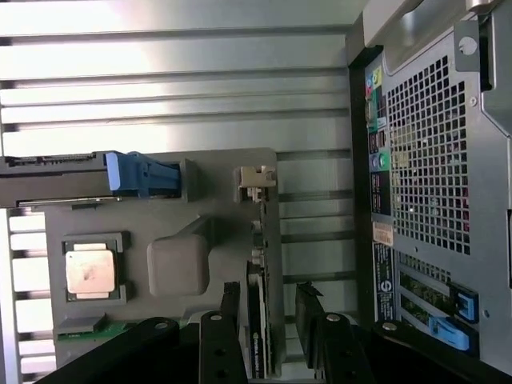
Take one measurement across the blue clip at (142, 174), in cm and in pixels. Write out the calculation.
True size: about 2.3 cm
Edges: (142, 154), (142, 197)
Size in the image = 197 - 154 = 43 px
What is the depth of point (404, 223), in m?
0.232
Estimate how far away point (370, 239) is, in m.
0.292
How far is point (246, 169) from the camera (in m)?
0.176
